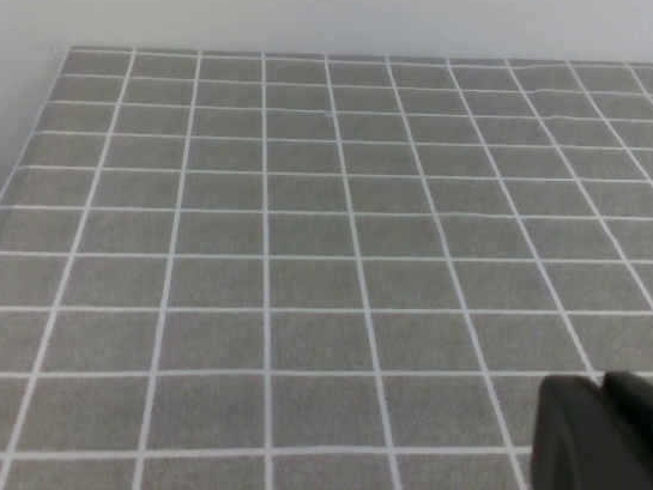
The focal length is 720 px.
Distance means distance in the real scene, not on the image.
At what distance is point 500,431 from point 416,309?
7.4 centimetres

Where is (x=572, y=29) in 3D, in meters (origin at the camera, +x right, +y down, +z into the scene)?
(0.195, -0.172, 0.583)

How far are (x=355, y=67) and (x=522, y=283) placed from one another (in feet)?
0.843

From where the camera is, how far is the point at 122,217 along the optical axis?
0.400 metres

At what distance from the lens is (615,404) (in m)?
0.099

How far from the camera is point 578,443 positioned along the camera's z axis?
0.089 m

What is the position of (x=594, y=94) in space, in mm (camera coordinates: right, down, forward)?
(210, -118, 575)

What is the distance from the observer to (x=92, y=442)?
288 mm

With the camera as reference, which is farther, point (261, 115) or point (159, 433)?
point (261, 115)

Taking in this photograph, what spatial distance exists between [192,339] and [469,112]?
0.288m

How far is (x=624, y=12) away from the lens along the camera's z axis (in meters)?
0.582

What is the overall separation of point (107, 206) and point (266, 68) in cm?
20.2

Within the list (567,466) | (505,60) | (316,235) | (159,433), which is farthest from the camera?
(505,60)

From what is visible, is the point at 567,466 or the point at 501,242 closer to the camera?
the point at 567,466

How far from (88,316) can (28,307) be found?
2.8 cm

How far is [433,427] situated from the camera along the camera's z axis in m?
0.308

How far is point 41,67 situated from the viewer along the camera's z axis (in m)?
0.523

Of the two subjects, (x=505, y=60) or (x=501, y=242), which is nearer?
(x=501, y=242)

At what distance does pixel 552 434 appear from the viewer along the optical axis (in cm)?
10.2

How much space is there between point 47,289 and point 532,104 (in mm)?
373

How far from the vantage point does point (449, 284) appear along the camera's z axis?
386mm

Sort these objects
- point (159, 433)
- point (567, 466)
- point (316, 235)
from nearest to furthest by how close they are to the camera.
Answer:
1. point (567, 466)
2. point (159, 433)
3. point (316, 235)

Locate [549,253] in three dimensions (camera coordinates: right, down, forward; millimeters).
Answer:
(128, 5, 420)
